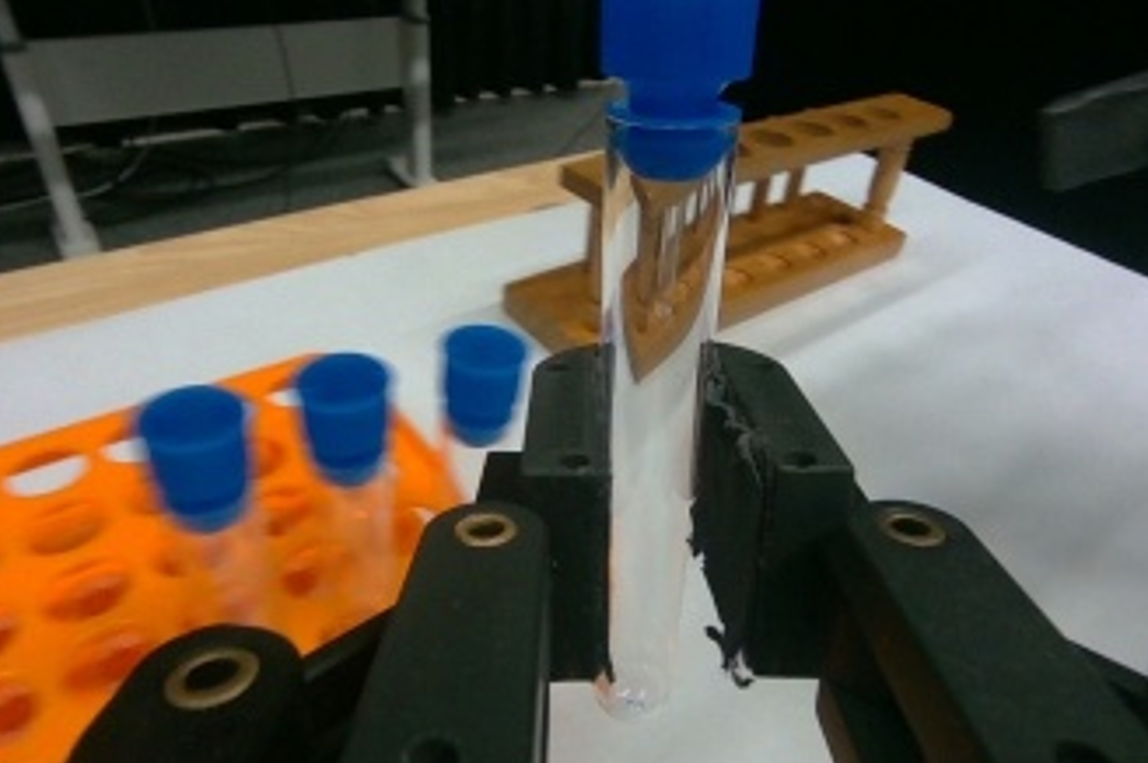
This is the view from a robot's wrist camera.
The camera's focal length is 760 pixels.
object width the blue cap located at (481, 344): 1.3 cm
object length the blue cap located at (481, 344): 2.2 cm
